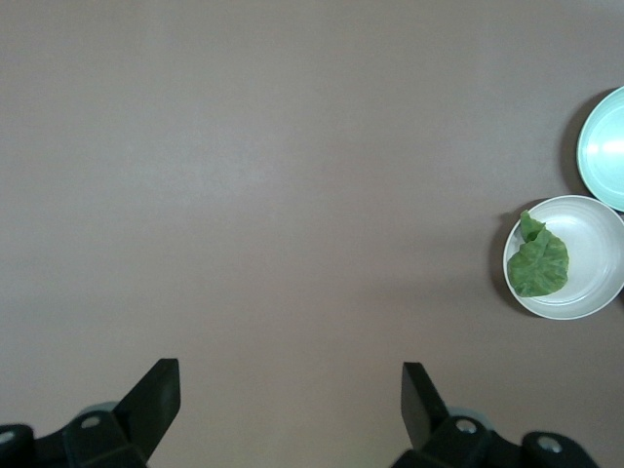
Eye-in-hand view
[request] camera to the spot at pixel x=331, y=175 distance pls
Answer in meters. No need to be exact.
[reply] ~0.61 m
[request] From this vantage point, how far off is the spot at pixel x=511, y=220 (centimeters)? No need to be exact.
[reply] ~61 cm
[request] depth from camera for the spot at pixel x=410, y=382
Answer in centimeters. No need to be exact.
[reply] ~13 cm
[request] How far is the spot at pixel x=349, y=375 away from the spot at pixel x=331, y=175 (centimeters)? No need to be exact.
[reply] ~34 cm
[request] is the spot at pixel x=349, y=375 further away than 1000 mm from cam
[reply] No
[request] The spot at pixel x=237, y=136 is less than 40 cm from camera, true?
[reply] No
